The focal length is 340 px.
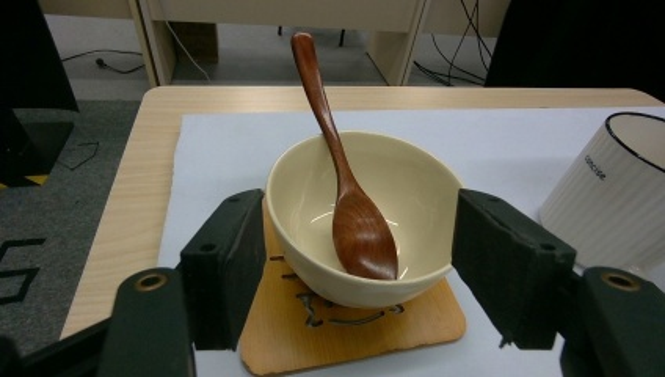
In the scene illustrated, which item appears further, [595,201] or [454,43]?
[454,43]

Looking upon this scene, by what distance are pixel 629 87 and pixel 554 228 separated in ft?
4.444

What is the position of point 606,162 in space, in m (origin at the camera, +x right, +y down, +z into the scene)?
(0.185, -0.018, 0.226)

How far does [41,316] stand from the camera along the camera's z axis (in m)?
0.815

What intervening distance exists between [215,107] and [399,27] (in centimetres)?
147.7

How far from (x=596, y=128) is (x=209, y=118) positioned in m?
0.475

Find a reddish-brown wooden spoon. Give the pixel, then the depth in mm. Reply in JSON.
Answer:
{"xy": [353, 204], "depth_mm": 219}

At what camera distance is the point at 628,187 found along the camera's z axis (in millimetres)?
216

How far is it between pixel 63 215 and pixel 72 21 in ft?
5.447

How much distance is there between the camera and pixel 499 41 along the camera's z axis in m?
1.485

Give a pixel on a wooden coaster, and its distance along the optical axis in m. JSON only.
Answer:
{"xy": [353, 336], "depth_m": 0.202}

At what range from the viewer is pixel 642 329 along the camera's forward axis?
0.167ft

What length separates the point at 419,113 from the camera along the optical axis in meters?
0.407

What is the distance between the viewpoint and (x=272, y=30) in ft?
7.538

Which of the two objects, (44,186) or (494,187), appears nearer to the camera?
(494,187)

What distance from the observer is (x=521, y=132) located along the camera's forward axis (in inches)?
15.84

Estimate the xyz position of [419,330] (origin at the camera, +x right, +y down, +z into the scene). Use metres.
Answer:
(0.054, 0.087, 0.209)

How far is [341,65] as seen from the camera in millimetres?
2059

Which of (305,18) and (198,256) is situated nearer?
(198,256)
